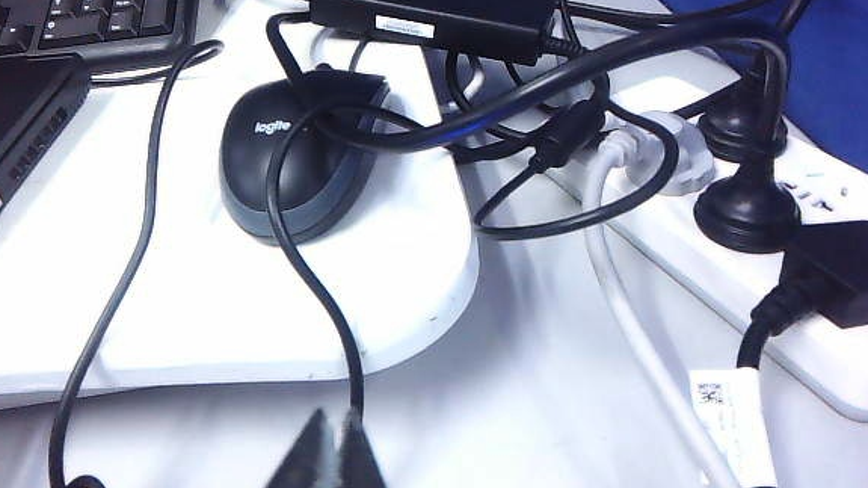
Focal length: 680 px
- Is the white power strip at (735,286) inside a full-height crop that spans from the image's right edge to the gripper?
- yes
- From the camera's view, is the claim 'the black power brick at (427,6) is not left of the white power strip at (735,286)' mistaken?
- yes
